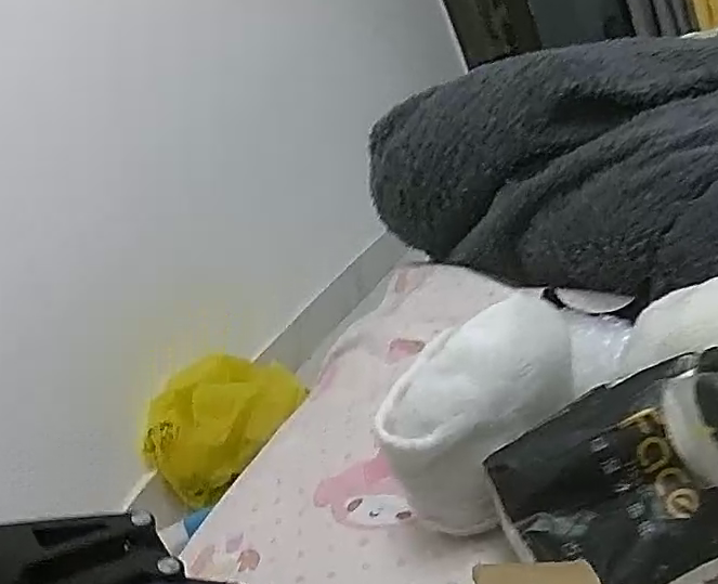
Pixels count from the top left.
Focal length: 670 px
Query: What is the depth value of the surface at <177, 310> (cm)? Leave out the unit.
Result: 138.0
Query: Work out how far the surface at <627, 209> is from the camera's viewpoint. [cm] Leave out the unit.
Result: 28.4
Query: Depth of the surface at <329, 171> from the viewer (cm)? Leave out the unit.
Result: 181.2
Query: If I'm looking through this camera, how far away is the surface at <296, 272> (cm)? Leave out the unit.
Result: 166.9
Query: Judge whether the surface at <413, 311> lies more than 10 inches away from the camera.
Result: Yes.
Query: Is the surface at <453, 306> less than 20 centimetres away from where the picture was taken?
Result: No.
